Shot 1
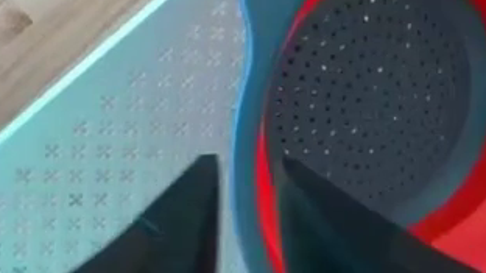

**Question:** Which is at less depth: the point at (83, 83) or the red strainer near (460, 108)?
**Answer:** The point at (83, 83)

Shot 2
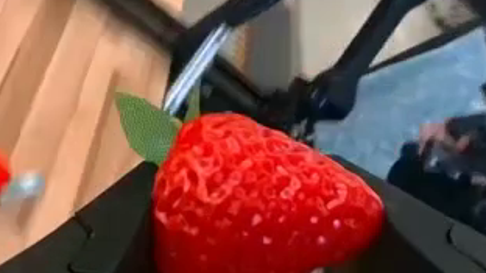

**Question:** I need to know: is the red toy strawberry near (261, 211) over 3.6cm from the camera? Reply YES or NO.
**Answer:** YES

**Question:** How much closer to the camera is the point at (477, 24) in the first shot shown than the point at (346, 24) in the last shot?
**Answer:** 375.3cm

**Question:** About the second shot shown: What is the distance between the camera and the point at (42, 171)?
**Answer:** About 56.0cm

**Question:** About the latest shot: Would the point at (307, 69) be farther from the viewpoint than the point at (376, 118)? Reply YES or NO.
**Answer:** YES

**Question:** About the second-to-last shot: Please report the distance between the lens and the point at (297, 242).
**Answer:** About 8.8cm

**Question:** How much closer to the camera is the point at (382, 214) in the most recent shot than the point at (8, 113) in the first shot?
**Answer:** 26.3cm

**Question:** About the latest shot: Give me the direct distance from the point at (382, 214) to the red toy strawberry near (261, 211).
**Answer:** About 1.9cm

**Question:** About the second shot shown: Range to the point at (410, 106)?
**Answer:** About 248.0cm

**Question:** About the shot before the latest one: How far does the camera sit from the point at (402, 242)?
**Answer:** About 7.1cm

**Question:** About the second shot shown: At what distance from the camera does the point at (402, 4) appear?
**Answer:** About 66.6cm

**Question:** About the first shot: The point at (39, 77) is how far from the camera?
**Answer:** About 34.5cm

